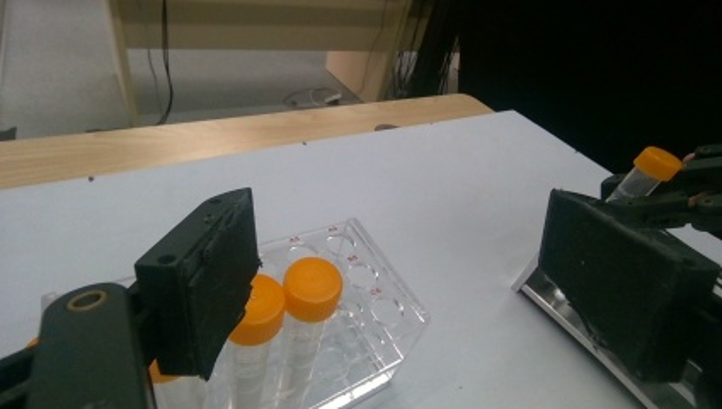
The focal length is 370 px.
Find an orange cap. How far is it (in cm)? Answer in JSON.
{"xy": [312, 280], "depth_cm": 12.9}
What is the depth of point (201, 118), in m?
1.65
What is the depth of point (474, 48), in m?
1.44
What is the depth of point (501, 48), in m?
1.31
